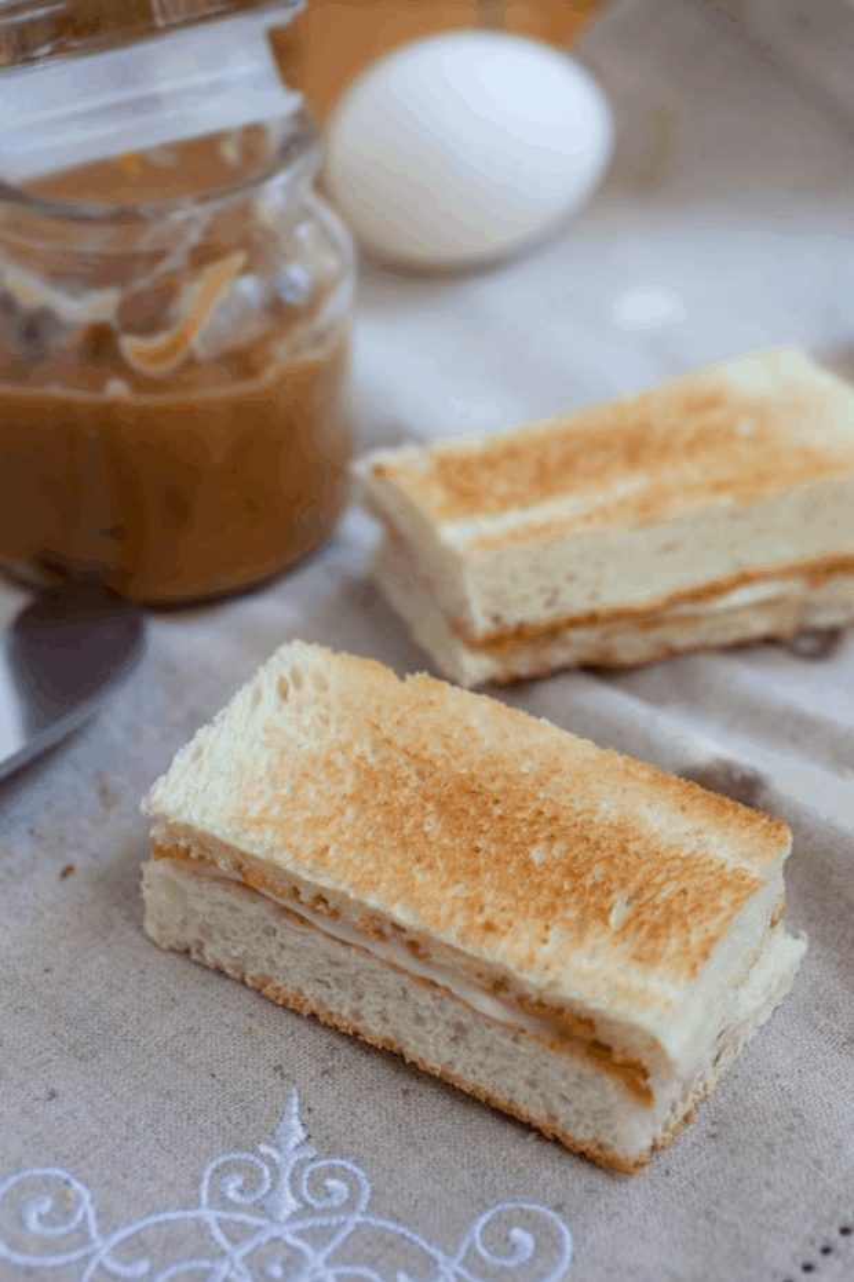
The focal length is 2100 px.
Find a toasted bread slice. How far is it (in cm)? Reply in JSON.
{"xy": [475, 895], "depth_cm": 27.6}
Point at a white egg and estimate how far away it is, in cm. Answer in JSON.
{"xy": [464, 148], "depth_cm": 41.3}
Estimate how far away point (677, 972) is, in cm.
26.5
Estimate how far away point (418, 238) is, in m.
0.43
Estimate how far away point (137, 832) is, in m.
0.32
